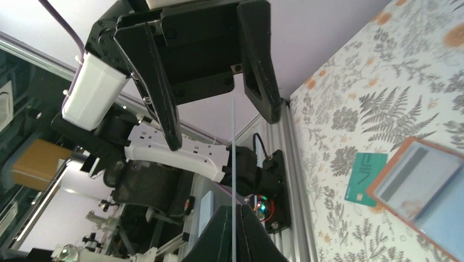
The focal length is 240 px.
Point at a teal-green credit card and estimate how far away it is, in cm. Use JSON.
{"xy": [369, 164], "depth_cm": 37.8}
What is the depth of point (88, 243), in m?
2.634
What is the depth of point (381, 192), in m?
0.330
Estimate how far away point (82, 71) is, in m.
0.297
